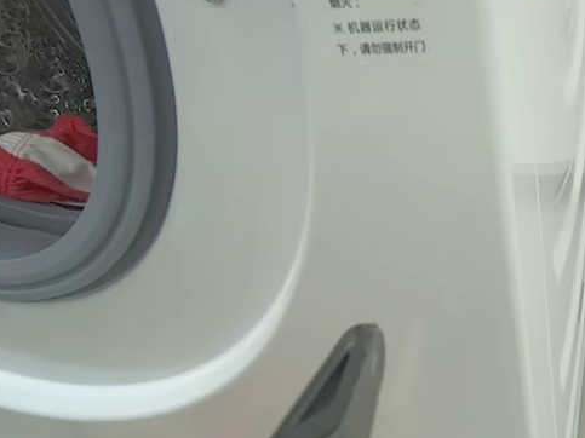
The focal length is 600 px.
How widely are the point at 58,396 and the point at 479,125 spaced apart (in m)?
0.324

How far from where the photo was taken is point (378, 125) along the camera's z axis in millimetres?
212

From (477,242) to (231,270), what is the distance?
0.414ft

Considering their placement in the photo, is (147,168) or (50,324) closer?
(147,168)

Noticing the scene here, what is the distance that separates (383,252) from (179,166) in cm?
9.5

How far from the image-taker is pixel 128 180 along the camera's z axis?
292 millimetres

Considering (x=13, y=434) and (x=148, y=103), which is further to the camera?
(x=13, y=434)

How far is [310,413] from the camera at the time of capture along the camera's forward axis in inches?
3.46

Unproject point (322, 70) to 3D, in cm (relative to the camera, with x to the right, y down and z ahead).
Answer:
(1.1, -4.7, 21.0)

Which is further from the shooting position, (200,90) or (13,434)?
(13,434)

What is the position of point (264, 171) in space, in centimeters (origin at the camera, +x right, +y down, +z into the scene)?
(-1.0, -1.9, 26.1)

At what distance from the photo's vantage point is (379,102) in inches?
8.16

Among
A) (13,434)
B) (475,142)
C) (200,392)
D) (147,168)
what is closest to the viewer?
(475,142)

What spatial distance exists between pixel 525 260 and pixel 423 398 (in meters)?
0.090

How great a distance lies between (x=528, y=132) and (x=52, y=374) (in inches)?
12.71

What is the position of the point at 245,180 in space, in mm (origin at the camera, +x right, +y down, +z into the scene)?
(-18, -15, 269)

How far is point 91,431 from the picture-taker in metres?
0.401

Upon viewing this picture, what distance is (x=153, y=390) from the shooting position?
0.367m

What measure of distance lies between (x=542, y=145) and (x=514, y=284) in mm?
73

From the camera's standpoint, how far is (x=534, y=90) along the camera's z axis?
24.3 centimetres

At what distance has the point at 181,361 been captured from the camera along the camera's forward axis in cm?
35.2

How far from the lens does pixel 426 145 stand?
207mm

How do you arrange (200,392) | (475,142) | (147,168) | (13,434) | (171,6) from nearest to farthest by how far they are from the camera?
(475,142)
(171,6)
(147,168)
(200,392)
(13,434)
